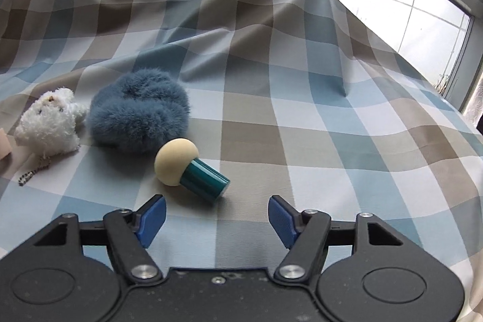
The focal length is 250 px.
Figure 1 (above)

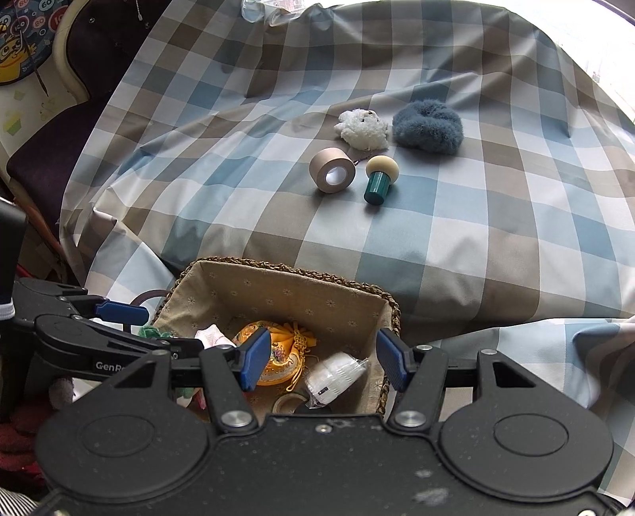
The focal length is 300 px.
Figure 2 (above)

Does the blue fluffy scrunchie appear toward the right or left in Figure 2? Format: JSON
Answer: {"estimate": "right"}
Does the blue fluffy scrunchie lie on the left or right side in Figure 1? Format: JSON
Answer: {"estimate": "left"}
